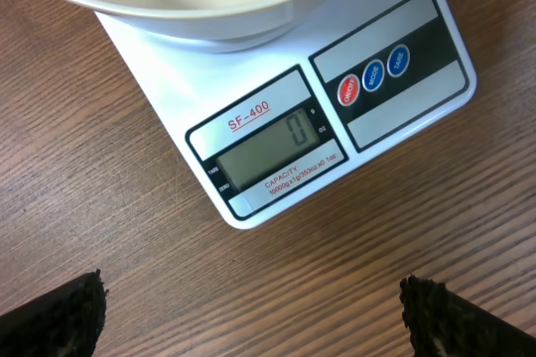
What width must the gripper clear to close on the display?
Probably around 1.8 cm.
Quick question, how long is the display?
It's 5.0 cm long.
